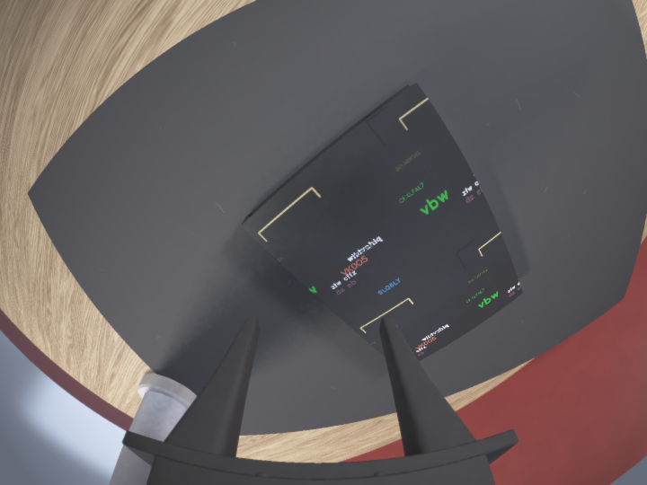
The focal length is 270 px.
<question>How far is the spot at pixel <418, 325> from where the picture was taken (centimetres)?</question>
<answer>The depth is 21.0 centimetres.</answer>
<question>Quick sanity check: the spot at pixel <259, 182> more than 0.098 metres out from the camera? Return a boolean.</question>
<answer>true</answer>
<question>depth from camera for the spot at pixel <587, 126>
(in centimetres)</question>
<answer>About 14.3 centimetres.</answer>
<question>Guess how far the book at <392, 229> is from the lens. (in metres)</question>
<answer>0.170 metres or so.</answer>
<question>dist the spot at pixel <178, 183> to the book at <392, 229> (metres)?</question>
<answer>That's roughly 0.148 metres.</answer>
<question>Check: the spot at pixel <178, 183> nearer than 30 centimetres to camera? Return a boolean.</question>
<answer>true</answer>
